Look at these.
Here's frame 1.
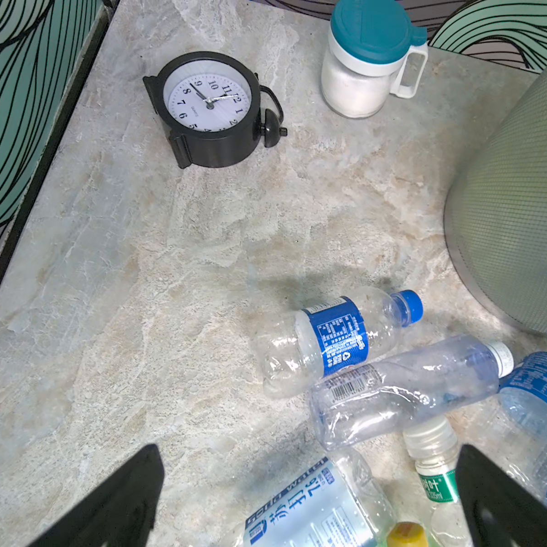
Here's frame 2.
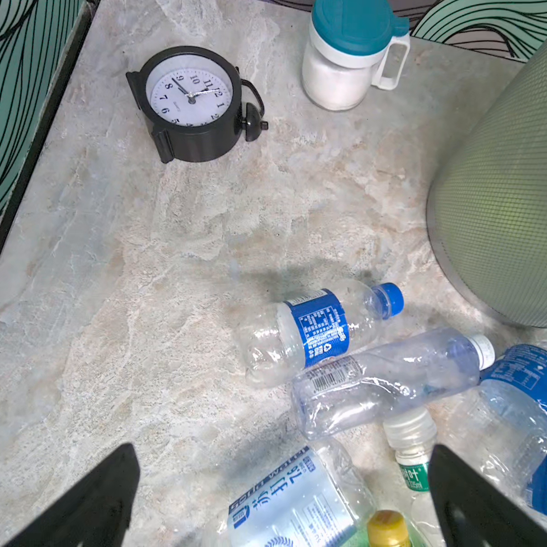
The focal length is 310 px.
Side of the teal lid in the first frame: right.
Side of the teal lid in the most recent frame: right.
